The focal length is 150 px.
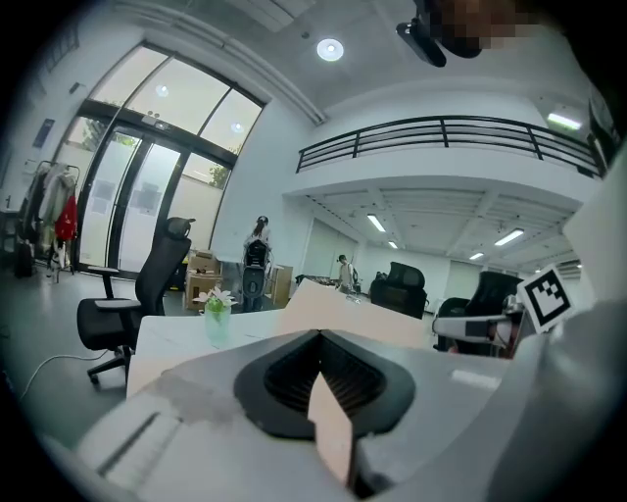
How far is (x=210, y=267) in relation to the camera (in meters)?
1.977

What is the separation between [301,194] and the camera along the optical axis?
3.051 metres

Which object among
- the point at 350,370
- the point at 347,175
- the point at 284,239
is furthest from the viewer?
the point at 284,239

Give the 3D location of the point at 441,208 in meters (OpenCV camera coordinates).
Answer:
(2.397, -0.919, 2.296)

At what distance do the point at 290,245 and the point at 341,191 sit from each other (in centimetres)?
170.2

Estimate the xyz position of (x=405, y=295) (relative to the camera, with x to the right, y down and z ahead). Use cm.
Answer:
(57.0, 26.0, 86.4)

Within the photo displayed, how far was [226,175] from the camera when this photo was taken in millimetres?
2376

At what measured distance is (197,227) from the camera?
2.181 m

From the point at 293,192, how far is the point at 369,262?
3.641 m

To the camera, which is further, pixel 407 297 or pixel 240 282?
pixel 240 282

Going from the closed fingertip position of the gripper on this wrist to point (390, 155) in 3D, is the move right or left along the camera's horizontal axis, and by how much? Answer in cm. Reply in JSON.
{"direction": "right", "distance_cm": 104.0}

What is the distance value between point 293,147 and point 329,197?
151.2 cm

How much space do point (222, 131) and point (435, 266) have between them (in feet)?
21.766

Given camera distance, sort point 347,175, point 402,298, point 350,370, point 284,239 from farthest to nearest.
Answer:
1. point 284,239
2. point 347,175
3. point 402,298
4. point 350,370

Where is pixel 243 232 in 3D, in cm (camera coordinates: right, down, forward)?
(-142.3, -43.9, 264.9)

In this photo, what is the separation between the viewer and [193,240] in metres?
2.163

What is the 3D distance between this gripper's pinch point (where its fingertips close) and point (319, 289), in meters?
0.262

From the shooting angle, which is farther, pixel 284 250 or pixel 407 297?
pixel 284 250

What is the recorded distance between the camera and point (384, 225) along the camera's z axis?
13.055 ft

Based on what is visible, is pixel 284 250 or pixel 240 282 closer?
pixel 240 282

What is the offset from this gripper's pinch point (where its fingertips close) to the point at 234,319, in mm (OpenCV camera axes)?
(-336, 198, 405)

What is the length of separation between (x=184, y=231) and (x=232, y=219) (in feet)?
6.252

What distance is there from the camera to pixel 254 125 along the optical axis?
7.656 feet

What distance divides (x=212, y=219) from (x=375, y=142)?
3.213m

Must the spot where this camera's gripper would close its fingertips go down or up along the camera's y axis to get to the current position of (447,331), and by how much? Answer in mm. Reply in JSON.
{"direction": "down", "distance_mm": 48}

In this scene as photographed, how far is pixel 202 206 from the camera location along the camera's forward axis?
2180 mm

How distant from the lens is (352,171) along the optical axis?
2124 millimetres
